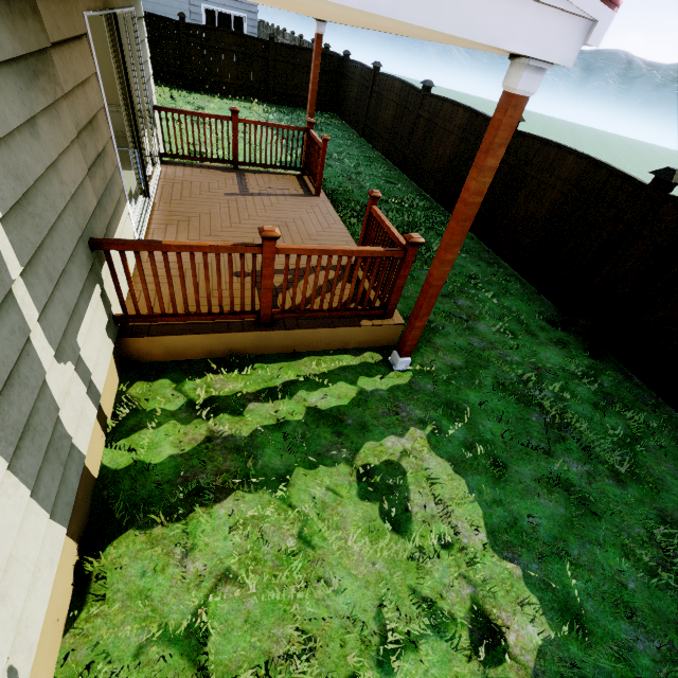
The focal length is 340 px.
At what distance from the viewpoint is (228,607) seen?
6.95 feet

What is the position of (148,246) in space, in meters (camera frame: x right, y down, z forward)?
(-1.52, -0.74, 2.71)

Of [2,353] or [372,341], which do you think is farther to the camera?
[372,341]

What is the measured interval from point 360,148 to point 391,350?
982cm

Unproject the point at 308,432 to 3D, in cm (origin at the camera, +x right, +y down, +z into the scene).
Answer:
(-27, 85, 308)

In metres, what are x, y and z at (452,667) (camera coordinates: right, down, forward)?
(0.71, 2.04, 2.10)

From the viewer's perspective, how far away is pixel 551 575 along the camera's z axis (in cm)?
260

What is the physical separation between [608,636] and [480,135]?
8066 mm

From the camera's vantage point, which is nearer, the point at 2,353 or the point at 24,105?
the point at 2,353

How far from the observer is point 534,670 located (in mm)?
2168

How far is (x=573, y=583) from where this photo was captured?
2.59m

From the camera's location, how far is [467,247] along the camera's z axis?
6.96 meters

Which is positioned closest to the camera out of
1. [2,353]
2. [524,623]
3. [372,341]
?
[2,353]

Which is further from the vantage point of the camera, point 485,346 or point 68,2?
point 485,346

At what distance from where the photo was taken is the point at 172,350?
336cm

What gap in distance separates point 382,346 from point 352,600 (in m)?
2.58

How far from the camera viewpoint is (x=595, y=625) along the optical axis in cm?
241

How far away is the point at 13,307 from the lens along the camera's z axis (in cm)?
160

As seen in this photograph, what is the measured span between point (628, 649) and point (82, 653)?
3.47 m

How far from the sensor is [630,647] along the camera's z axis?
2352 mm

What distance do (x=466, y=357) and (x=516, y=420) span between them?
37.7 inches

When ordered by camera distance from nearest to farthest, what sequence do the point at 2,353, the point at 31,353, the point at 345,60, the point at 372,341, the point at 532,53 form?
the point at 2,353 → the point at 31,353 → the point at 532,53 → the point at 372,341 → the point at 345,60

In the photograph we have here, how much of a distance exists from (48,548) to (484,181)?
3.60 metres
